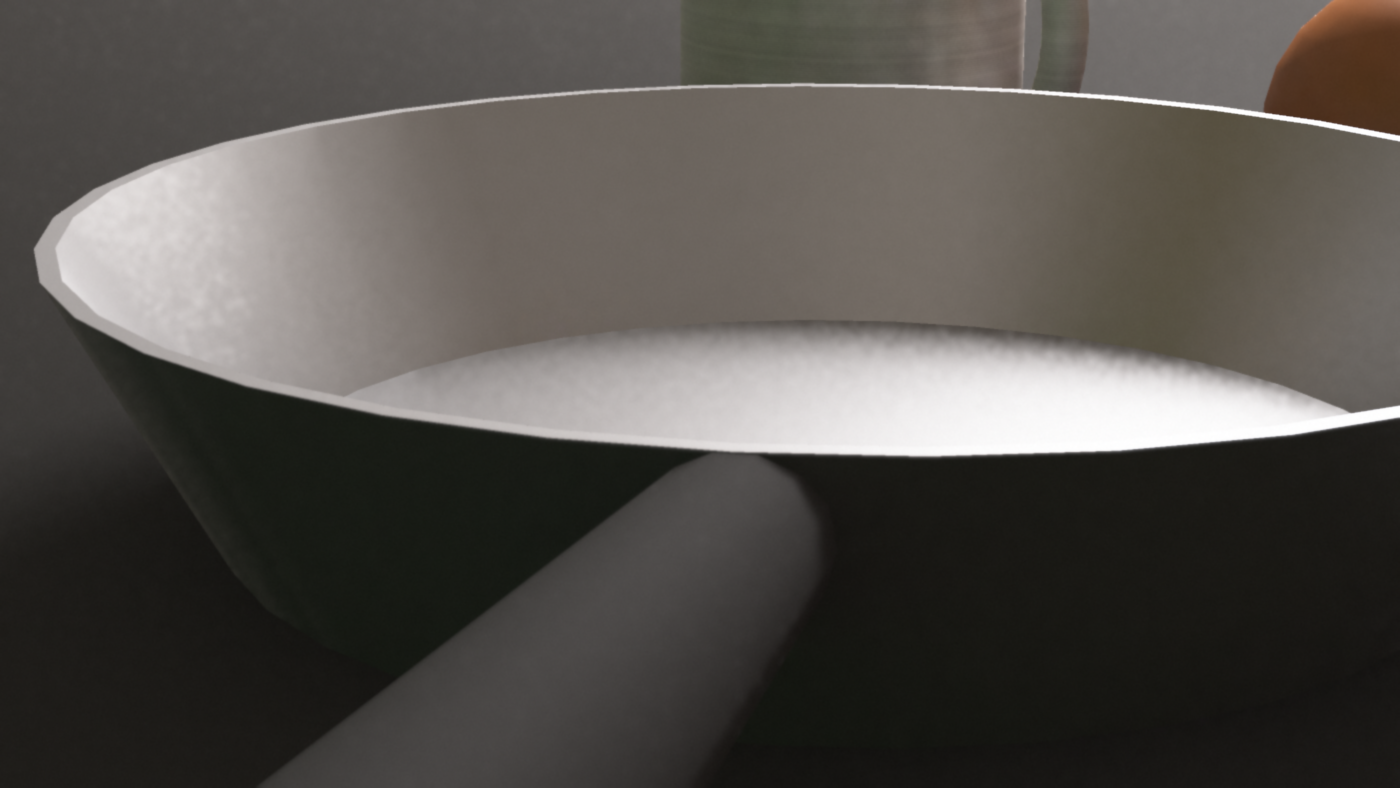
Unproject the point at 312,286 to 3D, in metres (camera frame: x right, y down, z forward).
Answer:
(-0.067, -0.019, 0.446)

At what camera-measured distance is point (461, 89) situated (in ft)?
2.513

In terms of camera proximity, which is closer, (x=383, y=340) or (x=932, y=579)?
(x=932, y=579)

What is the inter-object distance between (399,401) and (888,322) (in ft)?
0.335

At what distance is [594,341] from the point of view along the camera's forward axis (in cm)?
47.6

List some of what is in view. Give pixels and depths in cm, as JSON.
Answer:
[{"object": "pan", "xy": [770, 334], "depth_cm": 48.1}]

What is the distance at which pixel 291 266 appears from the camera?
44.4 centimetres

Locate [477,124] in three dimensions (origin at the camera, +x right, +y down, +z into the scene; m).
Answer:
(-0.042, -0.051, 0.483)

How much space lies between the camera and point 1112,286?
0.478 metres

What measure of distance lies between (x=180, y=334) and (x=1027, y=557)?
16.8 centimetres

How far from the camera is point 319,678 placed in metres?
0.333

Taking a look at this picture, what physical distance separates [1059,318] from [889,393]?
0.174 ft

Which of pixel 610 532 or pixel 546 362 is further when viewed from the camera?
pixel 546 362

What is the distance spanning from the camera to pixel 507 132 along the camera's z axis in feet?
1.594

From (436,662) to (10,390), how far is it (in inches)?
12.17

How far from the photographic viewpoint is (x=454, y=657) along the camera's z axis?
168 millimetres

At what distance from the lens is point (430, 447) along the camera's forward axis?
0.291m

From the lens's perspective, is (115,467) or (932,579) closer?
(932,579)
